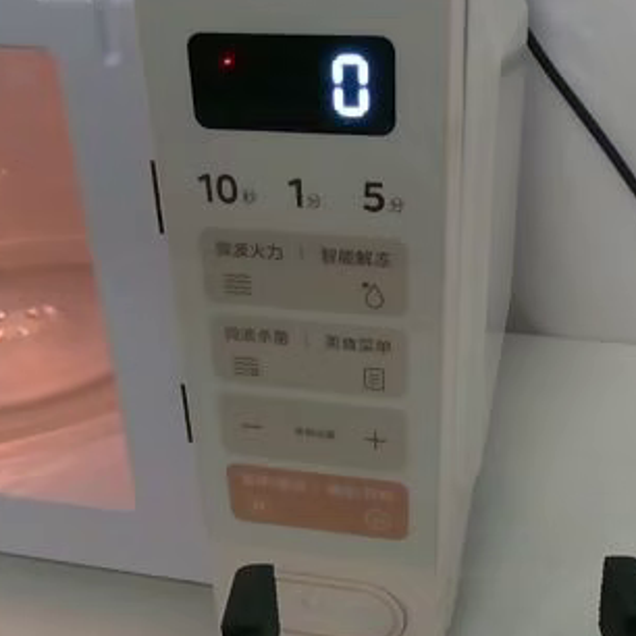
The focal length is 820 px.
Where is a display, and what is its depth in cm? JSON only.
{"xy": [294, 84], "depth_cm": 20.1}
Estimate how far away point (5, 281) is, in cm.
50.5
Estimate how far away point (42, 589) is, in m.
0.346
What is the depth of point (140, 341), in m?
0.246
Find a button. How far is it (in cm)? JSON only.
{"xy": [341, 612], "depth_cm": 28.0}
